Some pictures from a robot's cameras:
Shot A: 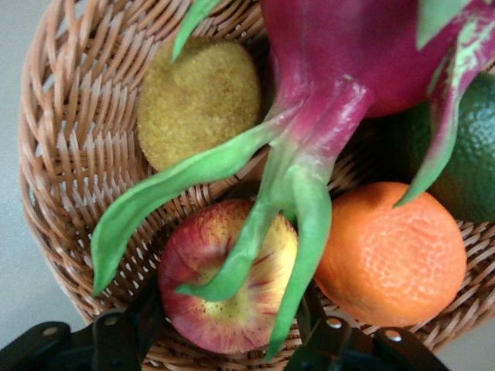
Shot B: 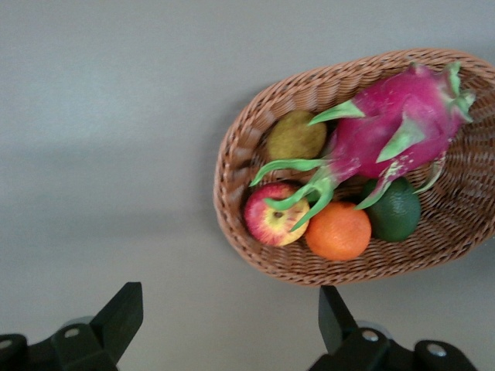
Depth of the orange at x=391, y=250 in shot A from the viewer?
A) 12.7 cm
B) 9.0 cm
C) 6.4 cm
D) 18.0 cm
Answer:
A
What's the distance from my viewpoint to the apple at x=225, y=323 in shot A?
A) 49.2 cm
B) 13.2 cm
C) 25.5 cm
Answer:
B
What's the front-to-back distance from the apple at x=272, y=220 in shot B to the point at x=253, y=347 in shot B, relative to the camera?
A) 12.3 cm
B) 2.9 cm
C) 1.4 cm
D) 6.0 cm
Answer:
A
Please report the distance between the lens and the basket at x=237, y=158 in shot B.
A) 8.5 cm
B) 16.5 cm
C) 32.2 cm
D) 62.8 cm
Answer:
C
